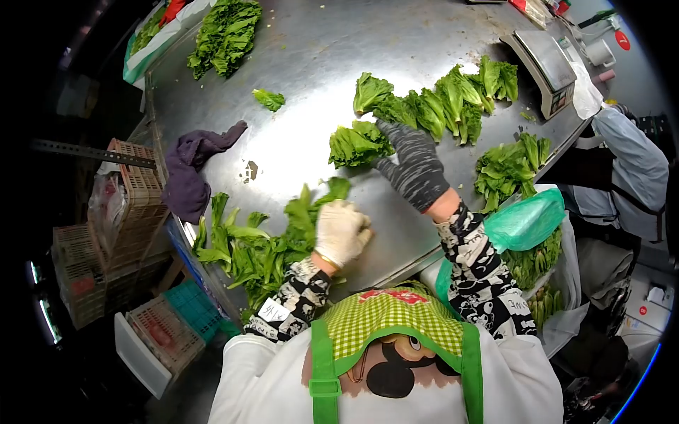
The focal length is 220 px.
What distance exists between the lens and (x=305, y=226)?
1.449 ft

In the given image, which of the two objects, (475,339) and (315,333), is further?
(315,333)

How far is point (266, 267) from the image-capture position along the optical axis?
1.420 feet

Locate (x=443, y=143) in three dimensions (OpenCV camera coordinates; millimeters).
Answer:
(215, -166, 455)

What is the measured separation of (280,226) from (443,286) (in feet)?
1.203

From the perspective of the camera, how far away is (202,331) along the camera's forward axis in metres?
0.949

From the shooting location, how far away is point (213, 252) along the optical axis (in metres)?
0.434

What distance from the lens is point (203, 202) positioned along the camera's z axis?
439 mm

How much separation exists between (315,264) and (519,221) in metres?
0.445

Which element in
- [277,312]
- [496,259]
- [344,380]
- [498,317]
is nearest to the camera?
[344,380]

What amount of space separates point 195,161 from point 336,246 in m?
0.396

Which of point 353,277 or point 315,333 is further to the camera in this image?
point 353,277

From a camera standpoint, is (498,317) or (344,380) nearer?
(344,380)

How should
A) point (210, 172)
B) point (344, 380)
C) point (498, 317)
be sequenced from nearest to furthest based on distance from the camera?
point (344, 380) < point (498, 317) < point (210, 172)

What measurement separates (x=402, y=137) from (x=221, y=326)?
1473 millimetres

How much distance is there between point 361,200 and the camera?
0.469 m

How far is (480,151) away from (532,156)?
7.24 inches

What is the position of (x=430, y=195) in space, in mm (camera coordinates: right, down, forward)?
(108, -26, 286)

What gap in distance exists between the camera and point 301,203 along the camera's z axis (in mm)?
438

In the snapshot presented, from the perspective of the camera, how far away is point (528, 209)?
0.376m

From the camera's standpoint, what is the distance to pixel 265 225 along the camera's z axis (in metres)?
0.468

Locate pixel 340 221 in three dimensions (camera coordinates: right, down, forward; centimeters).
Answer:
(-1.9, 1.2, 39.1)

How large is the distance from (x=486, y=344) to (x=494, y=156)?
0.440 m
